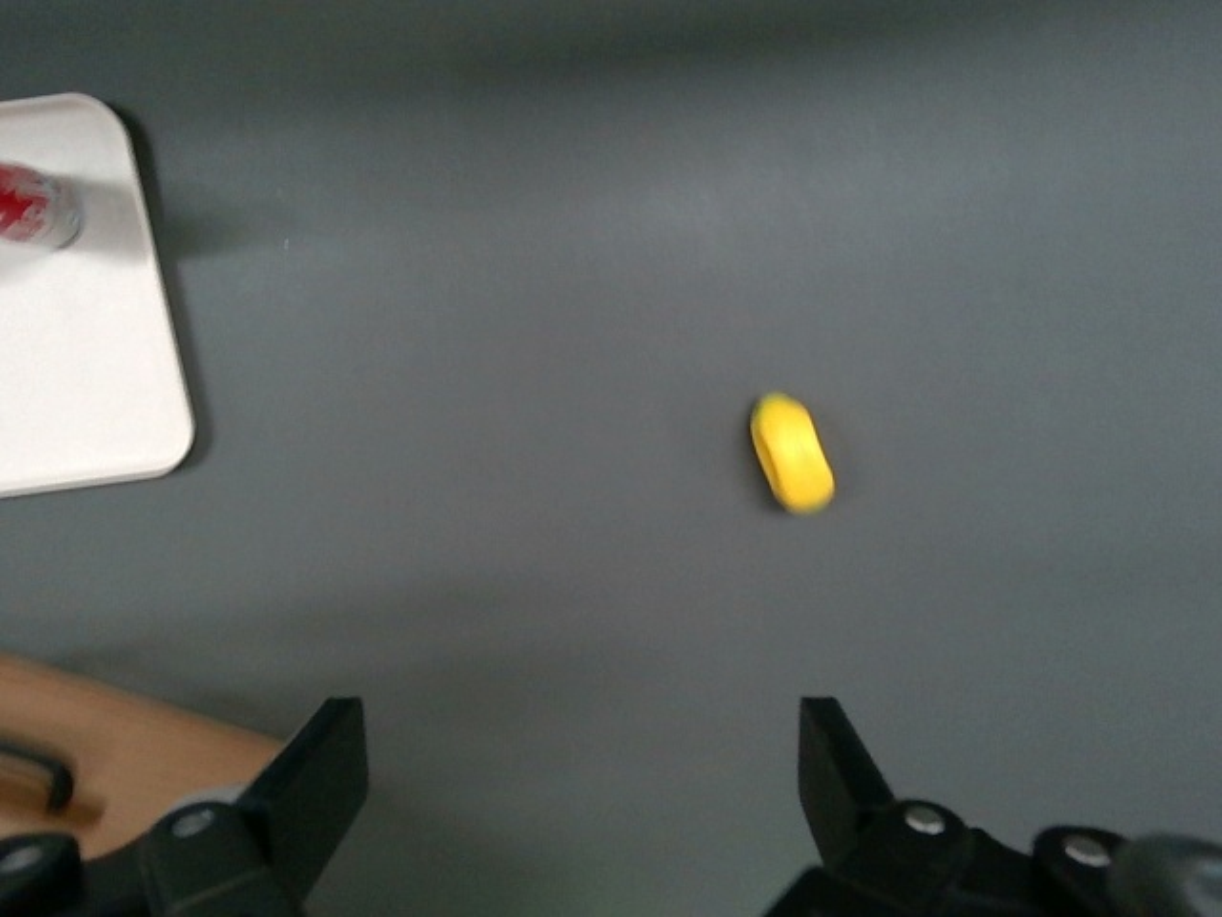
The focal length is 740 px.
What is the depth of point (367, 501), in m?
0.56
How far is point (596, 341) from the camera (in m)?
0.54
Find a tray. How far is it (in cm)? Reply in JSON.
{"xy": [96, 363], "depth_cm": 53.7}
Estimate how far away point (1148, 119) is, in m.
0.53
